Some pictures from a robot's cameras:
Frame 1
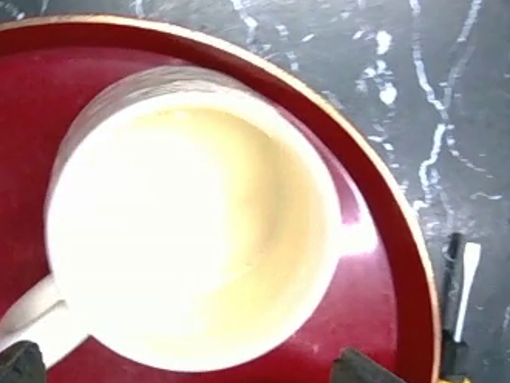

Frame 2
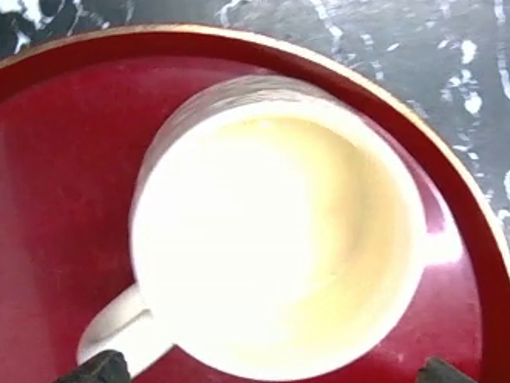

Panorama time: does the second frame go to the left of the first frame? Yes
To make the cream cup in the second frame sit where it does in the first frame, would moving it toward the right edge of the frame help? No
